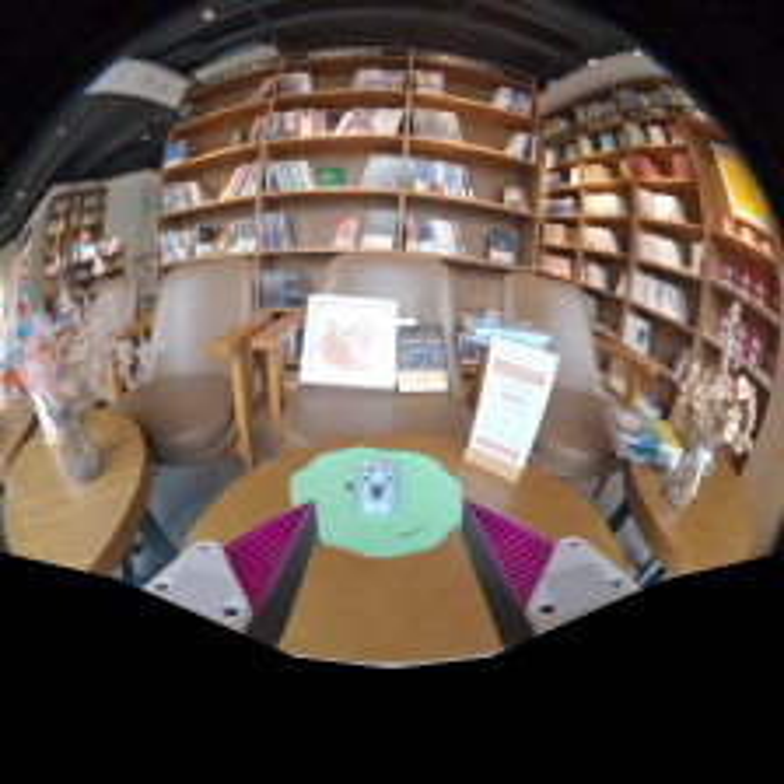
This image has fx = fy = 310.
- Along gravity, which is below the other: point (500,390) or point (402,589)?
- Point (402,589).
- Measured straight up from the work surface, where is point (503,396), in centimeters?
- 13.1 cm.
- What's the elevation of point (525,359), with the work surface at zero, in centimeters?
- 19.8 cm.
